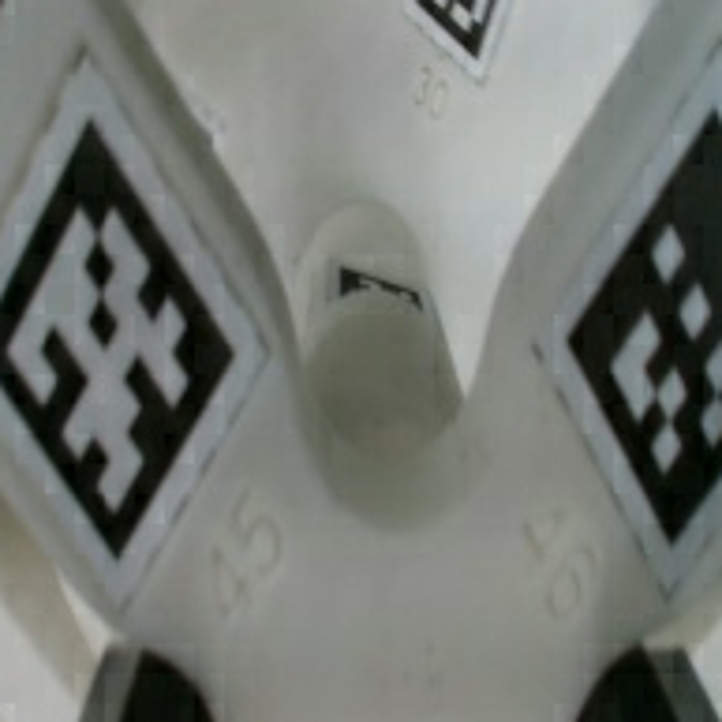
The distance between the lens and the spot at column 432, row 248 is 17.9 centimetres.
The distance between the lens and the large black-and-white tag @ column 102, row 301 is 6.1 centimetres.
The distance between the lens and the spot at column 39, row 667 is 17.5 centimetres.
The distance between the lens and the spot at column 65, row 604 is 18.5 centimetres.
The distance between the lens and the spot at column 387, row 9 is 16.5 centimetres.
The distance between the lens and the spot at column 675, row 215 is 6.1 centimetres.
